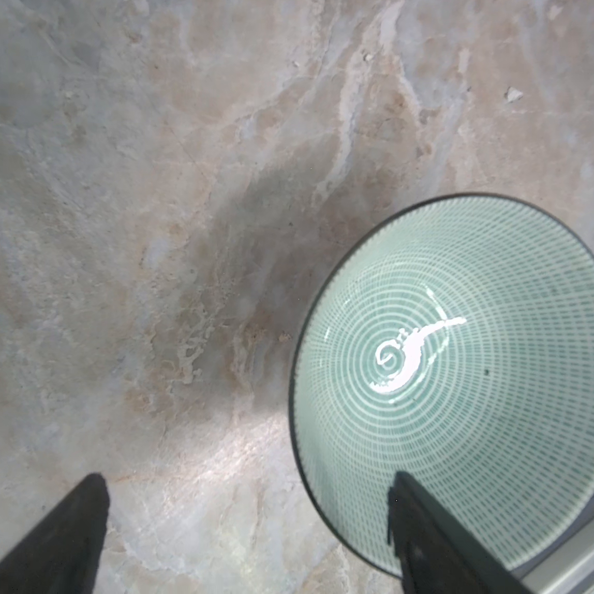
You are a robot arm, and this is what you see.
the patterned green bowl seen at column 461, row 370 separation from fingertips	4.1 in
